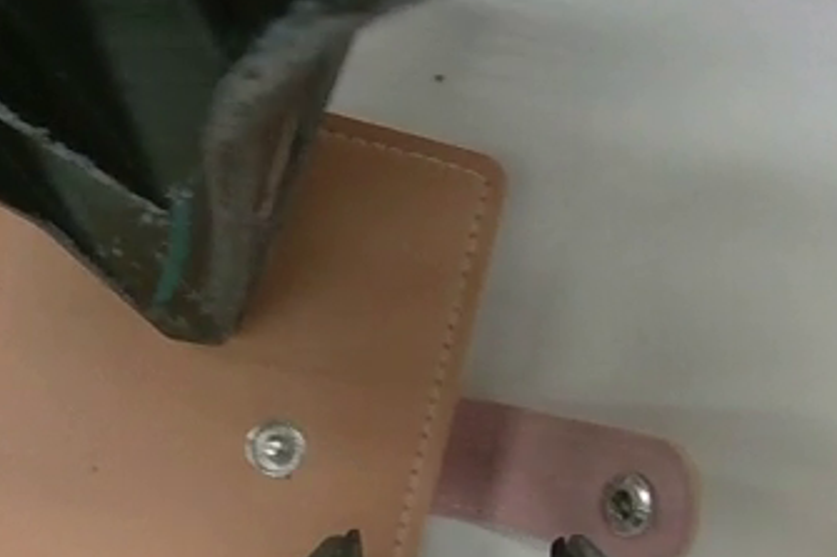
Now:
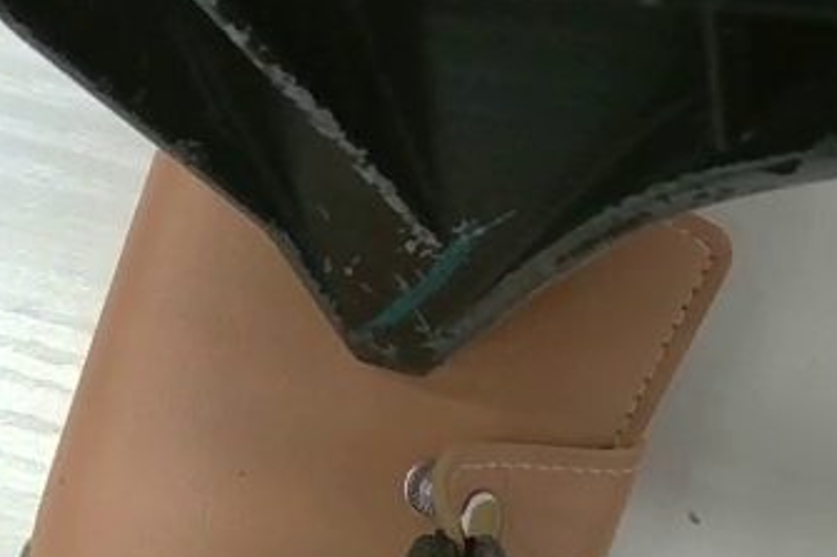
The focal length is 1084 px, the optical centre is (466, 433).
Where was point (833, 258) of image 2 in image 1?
[646, 237]
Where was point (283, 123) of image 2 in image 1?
[29, 150]
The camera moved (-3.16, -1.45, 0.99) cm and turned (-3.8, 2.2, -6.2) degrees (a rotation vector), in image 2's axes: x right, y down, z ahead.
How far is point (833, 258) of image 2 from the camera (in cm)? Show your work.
In image 1: (646, 237)
Lens distortion: small
With the camera's turn undone = (646, 237) rotated by (3.8, -2.2, 6.2) degrees = (630, 182)
Shift in x = 630 - 833 = -203 px
Pixels from centre = 630 - 466 = 164 px
Depth = (focal length · move right - pixels from centre · move ahead) / shift = (1084 · (-3.16) - 164 · 0.99) / (-203) = (-3425.44 - 162.36) / (-203) = -3587.8 / (-203) = 17.7 cm
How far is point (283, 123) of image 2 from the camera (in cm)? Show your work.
In image 1: (29, 150)
Lens distortion: small
With the camera's turn undone = (29, 150) rotated by (3.8, -2.2, 6.2) degrees = (8, 17)
Shift in x = 8 - 283 = -275 px
Pixels from centre = 8 - 466 = -458 px
Depth = (focal length · move right - pixels from centre · move ahead) / shift = (1084 · (-3.16) - (-458) · 0.99) / (-275) = (-3425.44 - (-453.42)) / (-275) = -2972.02 / (-275) = 10.8 cm
